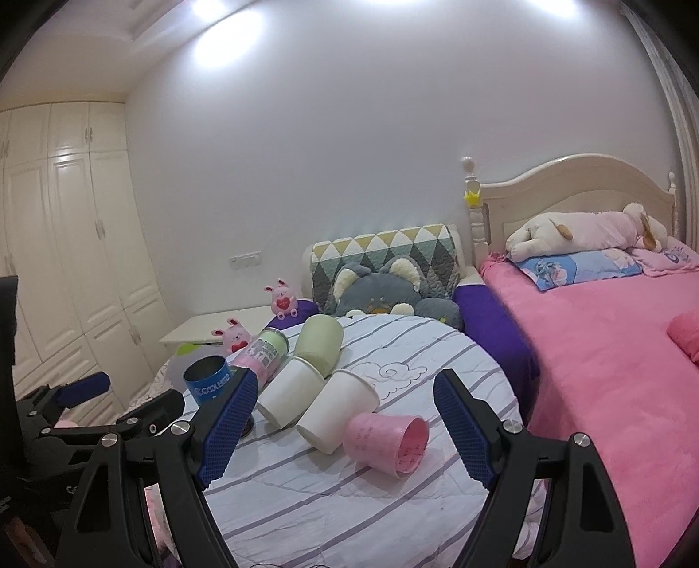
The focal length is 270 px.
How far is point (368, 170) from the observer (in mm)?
1232

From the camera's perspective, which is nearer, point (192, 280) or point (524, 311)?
point (524, 311)

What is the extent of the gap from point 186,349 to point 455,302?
4.415 feet

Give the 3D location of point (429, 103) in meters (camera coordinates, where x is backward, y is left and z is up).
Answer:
(-1.050, -0.379, 0.858)

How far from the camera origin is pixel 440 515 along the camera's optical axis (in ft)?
0.531

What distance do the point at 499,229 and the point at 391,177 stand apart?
1.878 feet

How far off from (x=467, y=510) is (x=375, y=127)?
4.485 ft

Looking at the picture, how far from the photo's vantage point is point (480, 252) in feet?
3.927

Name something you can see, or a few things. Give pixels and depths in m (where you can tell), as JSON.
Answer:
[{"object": "pink cup", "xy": [387, 443], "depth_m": 0.211}, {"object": "pink bed", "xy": [615, 351]}]

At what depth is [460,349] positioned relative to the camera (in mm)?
406

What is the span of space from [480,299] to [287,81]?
55.12 inches

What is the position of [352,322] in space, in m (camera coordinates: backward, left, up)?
(-0.595, -0.007, -0.083)

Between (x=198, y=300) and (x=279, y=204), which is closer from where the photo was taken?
(x=279, y=204)

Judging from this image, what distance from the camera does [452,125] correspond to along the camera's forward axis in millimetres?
1065

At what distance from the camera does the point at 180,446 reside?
6.1 centimetres

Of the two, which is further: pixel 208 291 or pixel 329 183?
pixel 208 291

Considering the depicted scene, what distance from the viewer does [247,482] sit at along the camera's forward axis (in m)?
0.232

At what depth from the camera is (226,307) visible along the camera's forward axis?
5.600 feet
